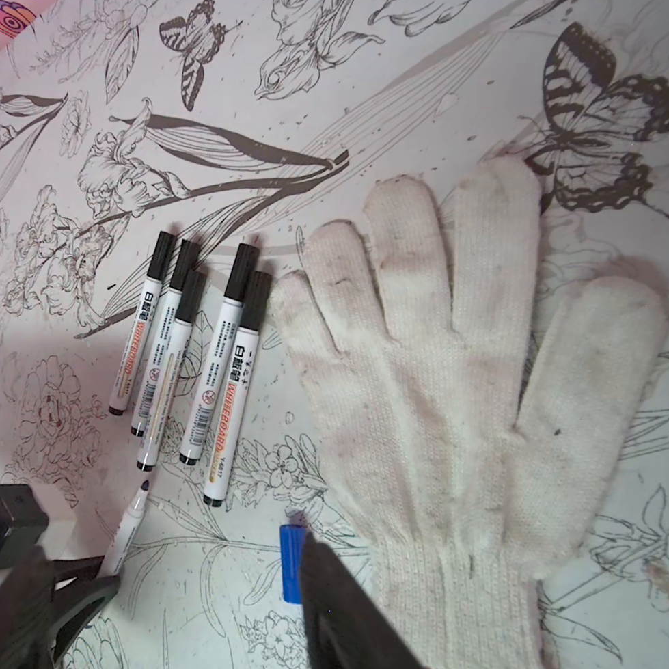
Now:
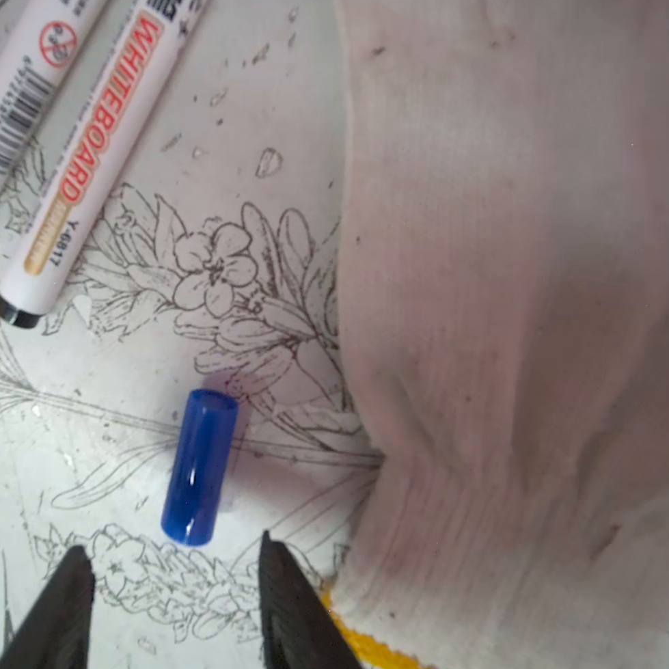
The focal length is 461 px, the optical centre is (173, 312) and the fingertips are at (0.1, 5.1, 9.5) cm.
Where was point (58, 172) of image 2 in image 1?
[214, 440]
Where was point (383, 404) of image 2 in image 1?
[356, 514]
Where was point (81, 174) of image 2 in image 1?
[221, 439]
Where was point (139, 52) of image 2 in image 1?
[230, 394]
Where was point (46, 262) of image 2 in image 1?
[217, 476]
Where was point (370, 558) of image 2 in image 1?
[378, 599]
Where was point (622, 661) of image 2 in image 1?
[515, 644]
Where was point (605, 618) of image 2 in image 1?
[496, 616]
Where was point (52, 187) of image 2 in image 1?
[213, 446]
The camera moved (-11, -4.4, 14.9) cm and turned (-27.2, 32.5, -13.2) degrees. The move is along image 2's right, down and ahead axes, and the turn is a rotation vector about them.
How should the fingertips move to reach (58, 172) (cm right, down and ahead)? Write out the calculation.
Same point in image 1: (214, 440)
Lens distortion: small
With the camera's turn undone = (214, 440) rotated by (27.2, -32.5, 13.2) degrees = (-75, 187)
Parallax in x = -75 - 58 = -133 px
Pixels from centre = -75 - 173 = -248 px
Depth = (focal length · move right - pixels from centre · move ahead) / parallax = (461 · (-11) - (-248) · 14.9) / (-133) = (-5071 - (-3695.2)) / (-133) = -1375.8 / (-133) = 10.3 cm
Right of the camera ≈ -2.6 cm
Down from the camera ≈ -2.9 cm
Offset = (right, down, depth) - fingertips = (-2.6, -2.9, 10.3) - (0.1, 5.1, 9.5) = (-2.7, -8.0, 0.8) cm
Between the fingers? no
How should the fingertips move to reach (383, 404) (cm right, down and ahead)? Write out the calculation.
Same point in image 1: (356, 514)
Lens distortion: small
With the camera's turn undone = (356, 514) rotated by (27.2, -32.5, 13.2) degrees = (58, 280)
Parallax in x = 58 - 383 = -325 px
Pixels from centre = 58 - 173 = -115 px
Depth = (focal length · move right - pixels from centre · move ahead) / parallax = (461 · (-11) - (-115) · 14.9) / (-325) = (-5071 - (-1713.5)) / (-325) = -3357.5 / (-325) = 10.3 cm
Right of the camera ≈ 4.7 cm
Down from the camera ≈ 1.9 cm
Offset = (right, down, depth) - fingertips = (4.7, 1.9, 10.3) - (0.1, 5.1, 9.5) = (4.6, -3.2, 0.8) cm
Between the fingers? no
